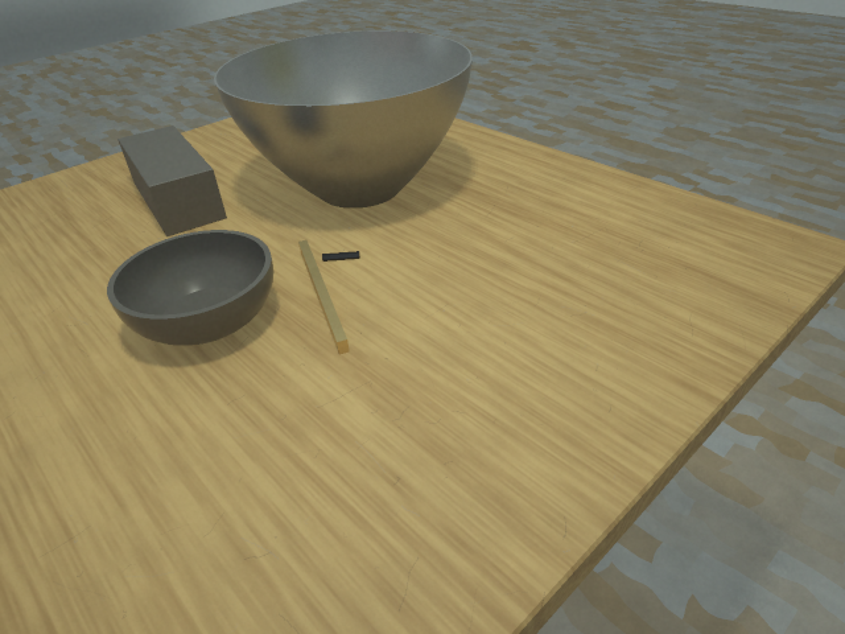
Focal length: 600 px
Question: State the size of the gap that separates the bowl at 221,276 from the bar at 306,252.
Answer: 3.7 cm

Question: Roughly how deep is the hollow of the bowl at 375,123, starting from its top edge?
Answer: 13.7 cm

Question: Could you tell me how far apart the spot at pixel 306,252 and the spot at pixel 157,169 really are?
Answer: 19.8 cm

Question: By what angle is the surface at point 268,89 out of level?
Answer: 67 deg

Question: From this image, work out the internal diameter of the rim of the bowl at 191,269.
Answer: 11.7 cm

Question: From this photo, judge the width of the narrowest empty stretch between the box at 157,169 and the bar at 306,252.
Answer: 12.1 cm

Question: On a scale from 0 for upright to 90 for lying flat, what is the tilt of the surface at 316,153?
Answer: 26 deg

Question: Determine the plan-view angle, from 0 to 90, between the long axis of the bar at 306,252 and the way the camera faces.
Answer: 17 deg

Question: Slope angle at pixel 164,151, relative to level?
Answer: 0 deg

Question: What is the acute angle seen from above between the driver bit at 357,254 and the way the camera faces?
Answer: 89 deg

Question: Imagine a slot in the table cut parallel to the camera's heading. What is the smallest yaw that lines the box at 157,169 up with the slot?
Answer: 30 deg

